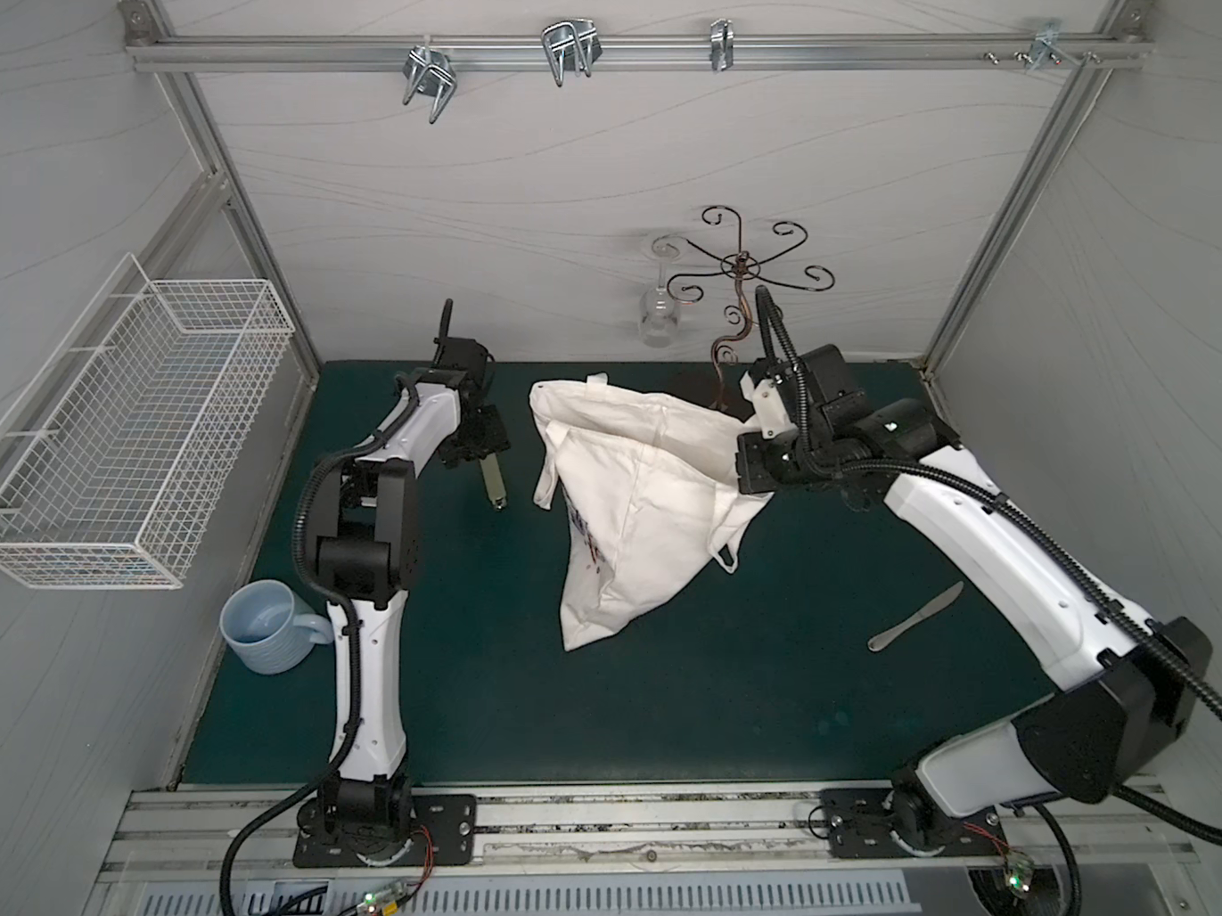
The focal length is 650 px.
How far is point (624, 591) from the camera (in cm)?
82.1
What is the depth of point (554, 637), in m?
0.894
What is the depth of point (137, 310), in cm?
75.5
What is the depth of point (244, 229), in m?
1.007
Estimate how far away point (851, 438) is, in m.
0.541
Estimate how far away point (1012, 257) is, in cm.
105.3
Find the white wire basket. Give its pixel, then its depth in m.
(103, 473), 0.690 m
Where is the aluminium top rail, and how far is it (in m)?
(142, 53), 0.790 m
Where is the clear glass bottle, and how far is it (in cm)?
(660, 324), 102.7 cm
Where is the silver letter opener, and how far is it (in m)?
(874, 643), 0.898 m
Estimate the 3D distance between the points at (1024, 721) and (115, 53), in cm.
114.7
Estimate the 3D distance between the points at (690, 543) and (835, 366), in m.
0.296
